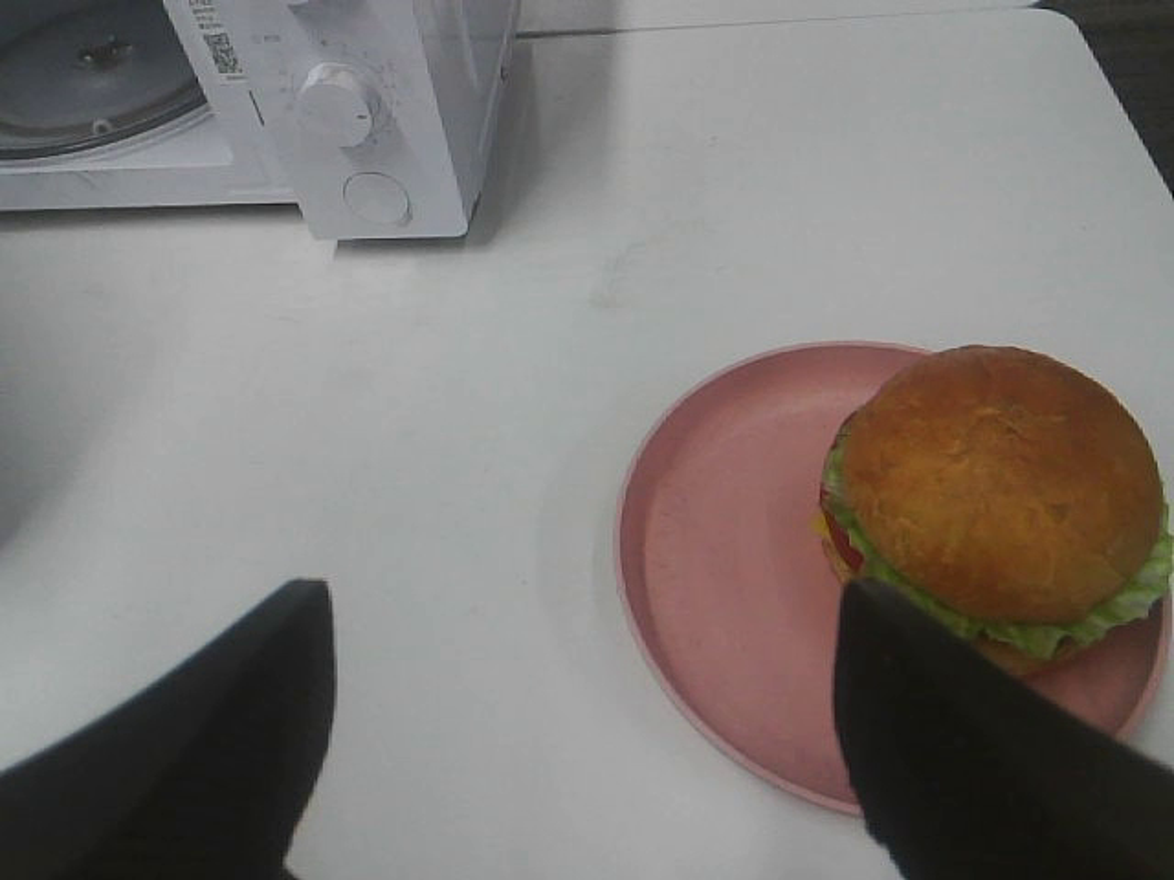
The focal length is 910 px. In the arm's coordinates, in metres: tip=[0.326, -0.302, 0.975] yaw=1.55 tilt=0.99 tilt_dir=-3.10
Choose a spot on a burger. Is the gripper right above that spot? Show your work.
Burger: at (1000, 486)
Going straight down, the gripper lands: below the image
Gap right in the image ≈ 0.123 m
Gap up in the image ≈ 0.105 m
Image right, in the arm's axes = (cos(yaw), sin(yaw)) = (cos(1.55), sin(1.55)) = (0.021, 1.000)
Image up, in the arm's axes = (-sin(yaw), cos(yaw)) = (-1.000, 0.021)
Move = gap right × image right + gap up × image up = 0.123 × (0.021, 1.000) + 0.105 × (-1.000, 0.021) = (-0.102, 0.125) m
Goal = tip + move = (0.326, -0.302) + (-0.102, 0.125) = (0.224, -0.177) m
Distance to move = √((-0.102)² + 0.125²) = 0.161 m
Lined up (within 0.02 m)? 0.161 ≥ 0.02, so no
